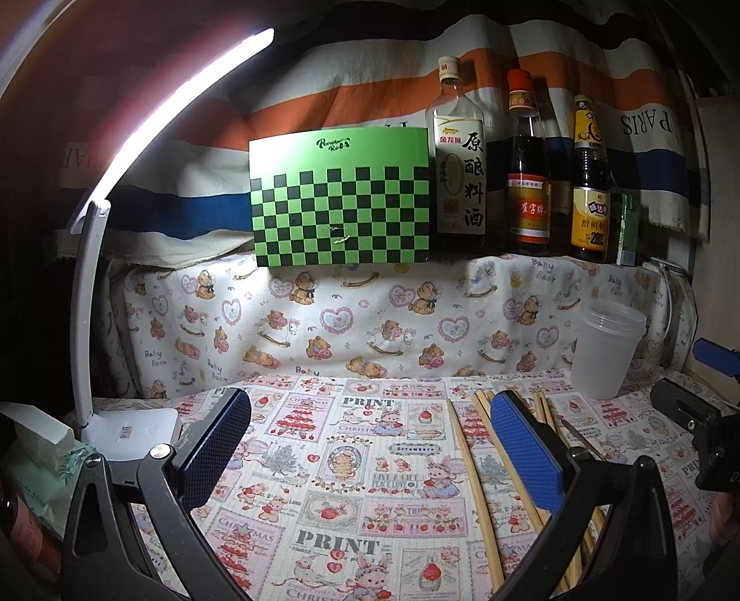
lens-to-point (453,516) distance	15 cm
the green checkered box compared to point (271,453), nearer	point (271,453)
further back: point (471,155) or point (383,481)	point (471,155)
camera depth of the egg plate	not in the image
